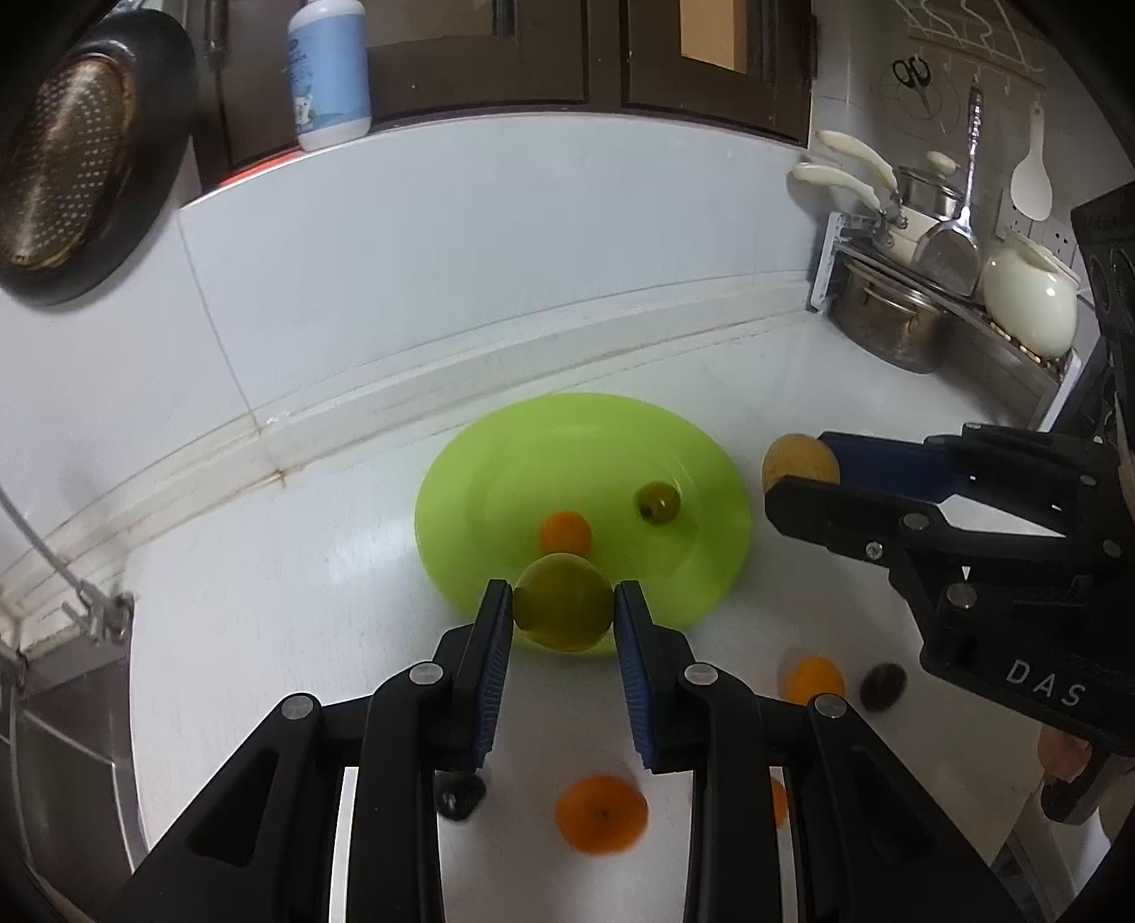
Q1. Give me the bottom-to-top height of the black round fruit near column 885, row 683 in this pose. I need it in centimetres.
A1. It stands 2.6 centimetres high.

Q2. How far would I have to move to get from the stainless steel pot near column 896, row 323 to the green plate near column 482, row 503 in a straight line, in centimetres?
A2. Roughly 54.8 centimetres.

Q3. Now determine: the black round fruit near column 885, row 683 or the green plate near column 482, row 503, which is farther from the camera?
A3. My answer is the green plate.

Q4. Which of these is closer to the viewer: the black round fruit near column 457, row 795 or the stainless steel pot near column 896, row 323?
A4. Looks like the black round fruit.

